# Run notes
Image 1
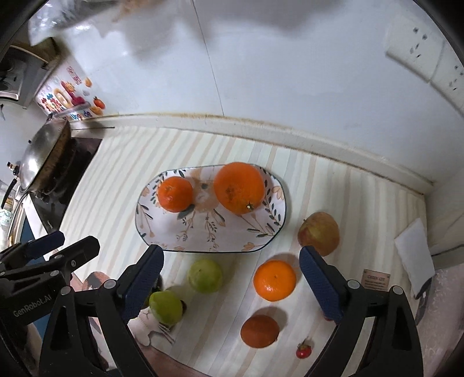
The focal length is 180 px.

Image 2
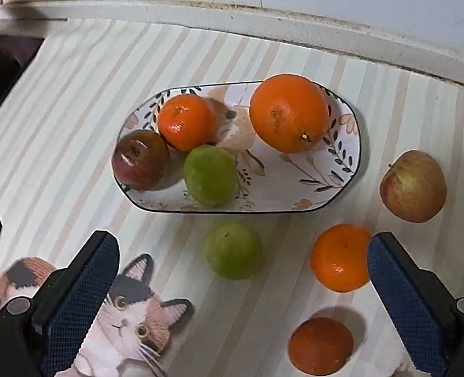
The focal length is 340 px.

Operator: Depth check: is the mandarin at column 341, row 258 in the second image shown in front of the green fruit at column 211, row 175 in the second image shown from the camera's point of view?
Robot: yes
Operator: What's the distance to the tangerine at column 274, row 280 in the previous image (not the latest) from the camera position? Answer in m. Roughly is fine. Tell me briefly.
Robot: Approximately 0.22 m.
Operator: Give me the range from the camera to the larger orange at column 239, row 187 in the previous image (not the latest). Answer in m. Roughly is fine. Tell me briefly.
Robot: Roughly 0.25 m.
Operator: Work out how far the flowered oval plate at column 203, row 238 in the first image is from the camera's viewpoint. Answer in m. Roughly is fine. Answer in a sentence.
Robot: I'd estimate 0.29 m.
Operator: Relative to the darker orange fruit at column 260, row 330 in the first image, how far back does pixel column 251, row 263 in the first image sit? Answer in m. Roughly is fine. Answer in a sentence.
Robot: It's 0.09 m farther away.
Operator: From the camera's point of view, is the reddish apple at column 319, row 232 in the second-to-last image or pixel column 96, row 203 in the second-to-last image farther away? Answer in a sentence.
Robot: Pixel column 96, row 203 in the second-to-last image is the farther one.
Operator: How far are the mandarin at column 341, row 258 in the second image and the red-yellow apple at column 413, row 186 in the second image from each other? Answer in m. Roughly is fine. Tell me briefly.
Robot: Approximately 0.09 m.
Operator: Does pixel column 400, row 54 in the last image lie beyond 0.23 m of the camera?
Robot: yes
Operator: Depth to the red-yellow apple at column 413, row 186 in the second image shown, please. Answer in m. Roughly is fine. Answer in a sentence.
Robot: It's about 0.27 m away.
